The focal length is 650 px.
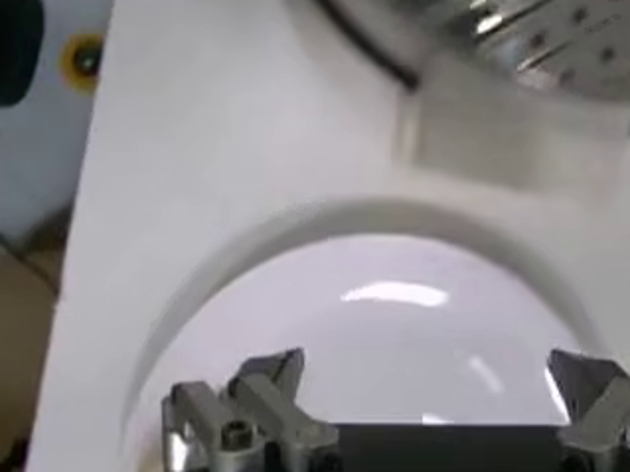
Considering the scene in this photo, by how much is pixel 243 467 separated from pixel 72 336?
0.295 meters

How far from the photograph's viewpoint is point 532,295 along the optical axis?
15.68 inches

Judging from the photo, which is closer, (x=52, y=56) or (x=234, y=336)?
(x=234, y=336)

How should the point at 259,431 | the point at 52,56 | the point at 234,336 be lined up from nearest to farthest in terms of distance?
the point at 259,431 < the point at 234,336 < the point at 52,56

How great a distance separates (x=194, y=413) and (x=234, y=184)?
0.255 m

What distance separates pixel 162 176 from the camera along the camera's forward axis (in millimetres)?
412

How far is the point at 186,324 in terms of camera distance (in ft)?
1.312

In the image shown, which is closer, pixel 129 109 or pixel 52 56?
pixel 129 109

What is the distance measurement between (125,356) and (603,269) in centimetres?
30.4

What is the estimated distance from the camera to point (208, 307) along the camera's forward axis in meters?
0.399

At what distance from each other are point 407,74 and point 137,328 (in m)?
0.230

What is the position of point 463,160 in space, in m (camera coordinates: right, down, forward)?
(0.095, -0.048, 0.406)

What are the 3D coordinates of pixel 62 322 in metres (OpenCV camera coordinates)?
(-0.150, 0.052, 0.414)

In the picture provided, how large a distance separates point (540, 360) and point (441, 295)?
0.250ft

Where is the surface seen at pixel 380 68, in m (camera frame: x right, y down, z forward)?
(0.042, -0.107, 0.408)

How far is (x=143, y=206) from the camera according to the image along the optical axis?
0.412 meters

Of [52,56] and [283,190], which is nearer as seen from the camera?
[283,190]

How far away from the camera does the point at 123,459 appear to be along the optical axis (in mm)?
408

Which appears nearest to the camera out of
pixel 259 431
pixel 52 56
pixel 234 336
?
pixel 259 431

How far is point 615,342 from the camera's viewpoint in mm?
399

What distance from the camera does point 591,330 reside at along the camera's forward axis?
15.70 inches

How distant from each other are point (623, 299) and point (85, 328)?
0.337 metres

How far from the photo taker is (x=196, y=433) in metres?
0.164
